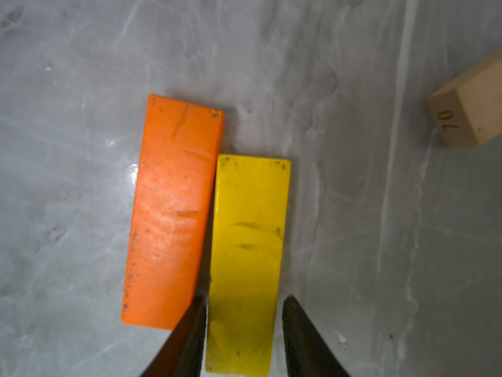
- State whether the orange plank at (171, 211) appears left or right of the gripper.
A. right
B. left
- B
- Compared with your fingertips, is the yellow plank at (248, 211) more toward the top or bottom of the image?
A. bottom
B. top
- B
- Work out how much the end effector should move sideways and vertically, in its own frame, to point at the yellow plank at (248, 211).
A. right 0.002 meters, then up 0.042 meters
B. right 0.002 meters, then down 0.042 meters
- A
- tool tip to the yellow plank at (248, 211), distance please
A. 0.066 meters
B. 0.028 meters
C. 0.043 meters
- C
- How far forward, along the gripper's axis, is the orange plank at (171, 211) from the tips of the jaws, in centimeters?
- 0.8 centimeters
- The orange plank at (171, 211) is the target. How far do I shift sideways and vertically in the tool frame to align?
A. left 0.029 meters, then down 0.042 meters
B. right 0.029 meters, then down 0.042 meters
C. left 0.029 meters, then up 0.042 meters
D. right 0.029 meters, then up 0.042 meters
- C
